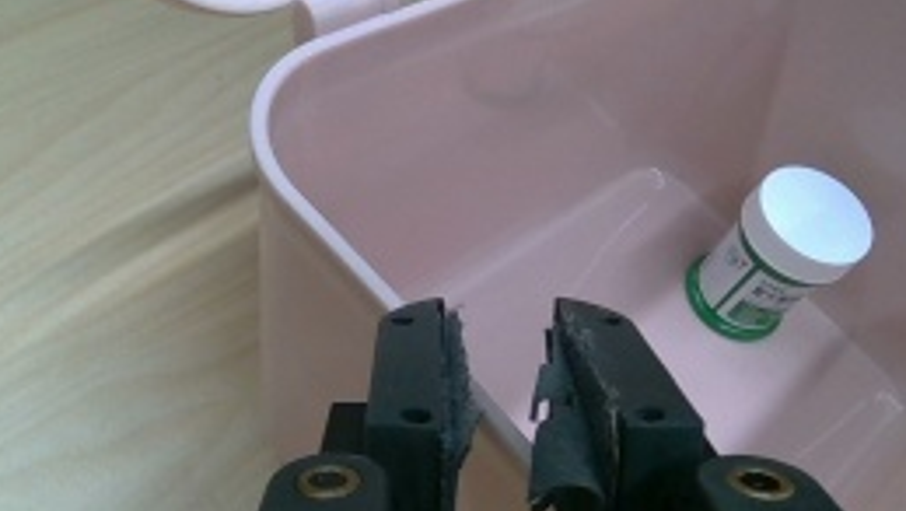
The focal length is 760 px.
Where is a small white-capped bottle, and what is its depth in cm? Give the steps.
Pixel: (799, 236)
Edges: (708, 323), (844, 187)
Size in the image = √((844 − 708)² + (323 − 187)²) = 192 px
Physical size ≈ 6.5 cm
Distance = focal length × physical size / size in the image = 760 × 6.5 / 192 = 25.7 cm
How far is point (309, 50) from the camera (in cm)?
12.1
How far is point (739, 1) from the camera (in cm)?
24.8
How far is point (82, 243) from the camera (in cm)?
24.9
